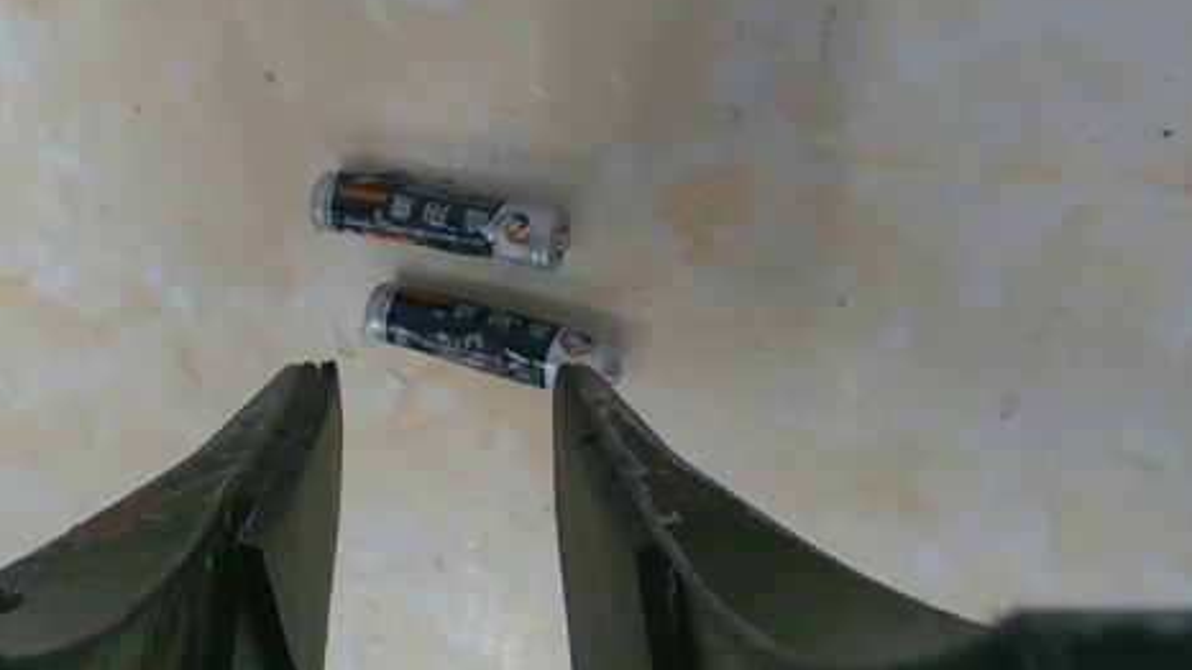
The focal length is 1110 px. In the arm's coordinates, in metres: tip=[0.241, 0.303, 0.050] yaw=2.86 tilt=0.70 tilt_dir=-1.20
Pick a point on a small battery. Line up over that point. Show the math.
Small battery: at (517, 346)
Where the gripper would land: (542, 296)
Error right in the image ≈ -0.001 m
Error up in the image ≈ -0.005 m
Image right, in the arm's axes = (cos(yaw), sin(yaw)) = (cos(2.86), sin(2.86)) = (-0.961, 0.278)
Image up, in the arm's axes = (-sin(yaw), cos(yaw)) = (-0.278, -0.961)
Move = error right * image right + error up * image up = -0.001 * (-0.961, 0.278) + (-0.005) * (-0.278, -0.961) = (0.002, 0.005) m
Goal = tip + move = (0.241, 0.303) + (0.002, 0.005) = (0.243, 0.308) m
Distance to move = sqrt(0.002^2 + 0.005^2) = 0.005 m
Already lined up (within 0.02 m)? 0.005 < 0.02, so yes
